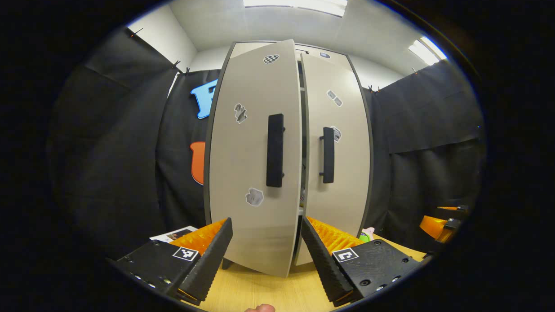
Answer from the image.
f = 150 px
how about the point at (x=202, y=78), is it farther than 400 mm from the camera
yes

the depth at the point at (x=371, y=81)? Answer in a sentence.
The point at (x=371, y=81) appears at a camera distance of 1071 mm.

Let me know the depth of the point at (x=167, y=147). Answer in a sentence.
From where the picture was taken, the point at (x=167, y=147) is about 724 mm away.

